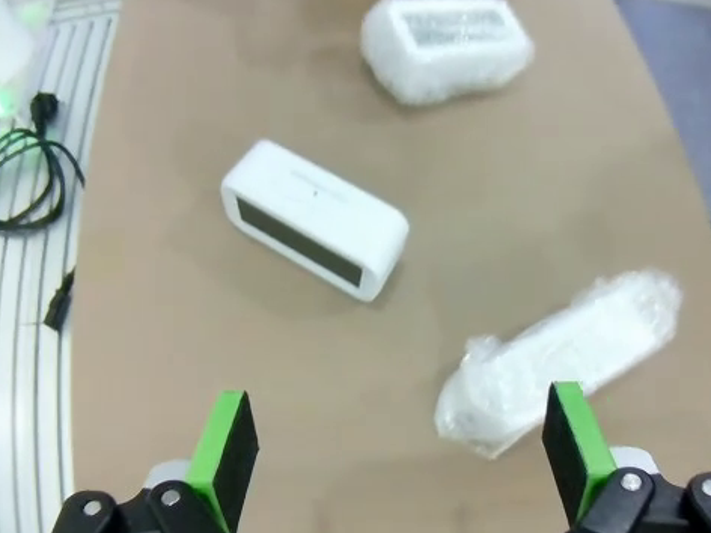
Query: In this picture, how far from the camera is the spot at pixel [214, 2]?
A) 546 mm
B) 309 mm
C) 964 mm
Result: A
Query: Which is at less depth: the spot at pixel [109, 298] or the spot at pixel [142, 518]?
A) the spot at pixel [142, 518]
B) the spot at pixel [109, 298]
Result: A
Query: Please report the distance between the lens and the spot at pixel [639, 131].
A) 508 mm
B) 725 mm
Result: A
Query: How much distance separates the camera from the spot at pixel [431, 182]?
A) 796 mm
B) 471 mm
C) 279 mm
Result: B
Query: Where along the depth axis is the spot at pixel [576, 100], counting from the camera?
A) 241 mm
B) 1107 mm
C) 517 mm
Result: C
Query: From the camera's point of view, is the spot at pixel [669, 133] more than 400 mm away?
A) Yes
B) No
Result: A
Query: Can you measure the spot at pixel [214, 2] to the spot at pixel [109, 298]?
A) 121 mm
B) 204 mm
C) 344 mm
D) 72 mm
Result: C
